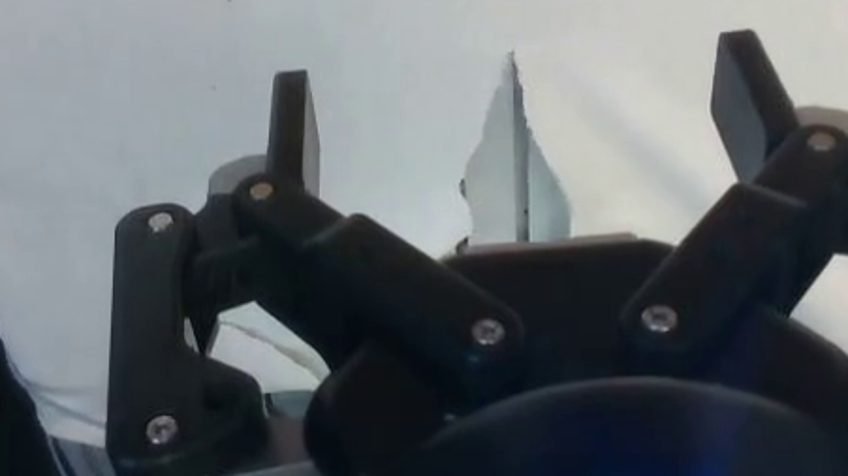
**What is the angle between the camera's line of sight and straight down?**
approximately 47 deg

